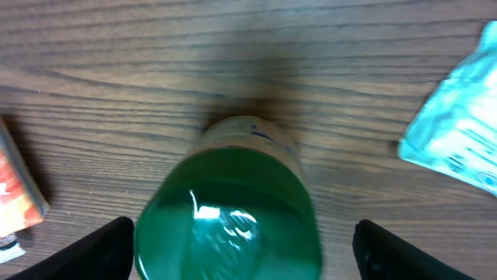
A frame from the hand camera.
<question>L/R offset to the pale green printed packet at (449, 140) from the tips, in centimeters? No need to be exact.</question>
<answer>That's 11 centimeters to the right.</answer>
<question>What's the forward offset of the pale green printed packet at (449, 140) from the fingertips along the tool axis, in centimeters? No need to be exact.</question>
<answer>That'd be 5 centimeters.</answer>
